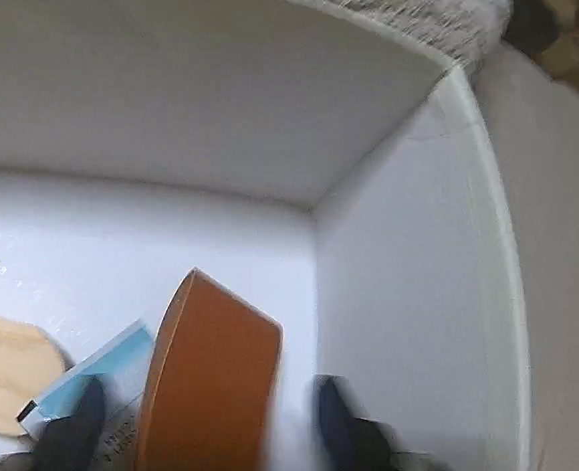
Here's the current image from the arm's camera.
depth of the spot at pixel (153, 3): 97 mm
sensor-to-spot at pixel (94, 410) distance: 86 mm
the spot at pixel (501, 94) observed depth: 391 mm
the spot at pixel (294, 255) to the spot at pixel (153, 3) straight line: 134 mm
